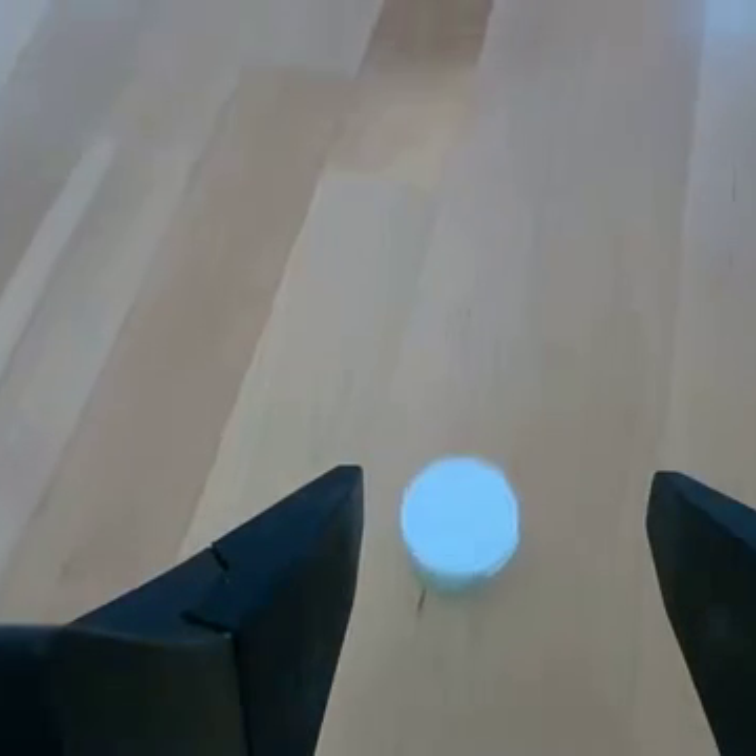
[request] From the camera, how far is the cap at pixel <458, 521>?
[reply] about 0.150 m
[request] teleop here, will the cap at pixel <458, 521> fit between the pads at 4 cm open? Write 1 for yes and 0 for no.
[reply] 1
